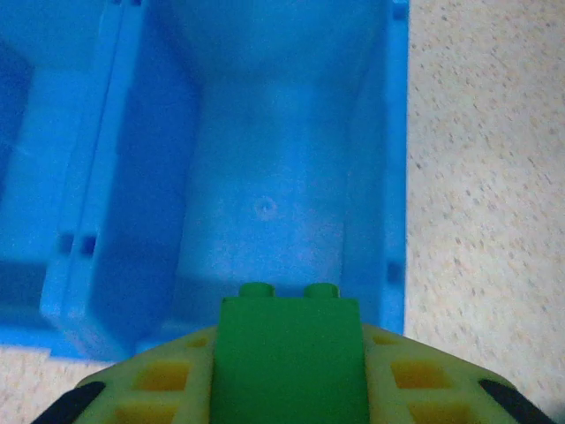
Input: Determine whether the point at (346, 305) or the point at (14, 87) is closer to the camera. Reply in plain English.
Output: Between the point at (346, 305) and the point at (14, 87), the one more in the foreground is the point at (346, 305).
Input: If I'm looking through this camera, how far away is the point at (322, 257), in centimetres? Reply in plain English.
Output: The z-distance from the camera to the point at (322, 257) is 26.4cm.
Input: Report the depth value at the point at (251, 405). Answer in centimetres. Reply in plain English.
Output: Along the camera's viewing axis, the point at (251, 405) is 6.6cm out.
Input: Need depth of the point at (177, 352) from the camera. Answer in centimetres. Reply in plain English.
Output: The distance between the lens and the point at (177, 352) is 7.5cm.
